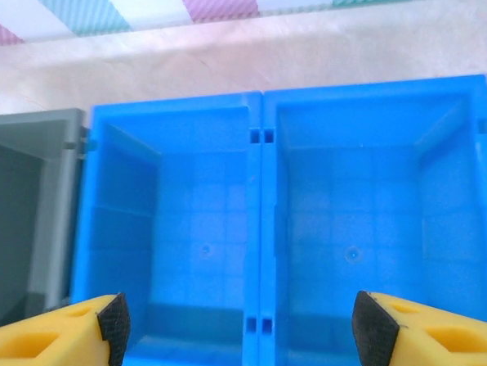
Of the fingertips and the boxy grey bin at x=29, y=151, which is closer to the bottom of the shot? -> the fingertips
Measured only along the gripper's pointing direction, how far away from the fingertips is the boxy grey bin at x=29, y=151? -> 0.287m
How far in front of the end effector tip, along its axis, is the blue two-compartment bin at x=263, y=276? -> 0.106m
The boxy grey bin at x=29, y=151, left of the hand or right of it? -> left
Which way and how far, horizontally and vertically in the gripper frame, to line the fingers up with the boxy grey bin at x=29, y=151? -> left: 0.246m, then down: 0.054m
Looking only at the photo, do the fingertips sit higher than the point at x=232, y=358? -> yes
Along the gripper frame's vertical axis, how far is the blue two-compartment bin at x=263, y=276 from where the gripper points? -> down: 0.080m
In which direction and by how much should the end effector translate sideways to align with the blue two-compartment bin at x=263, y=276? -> right: 0.018m
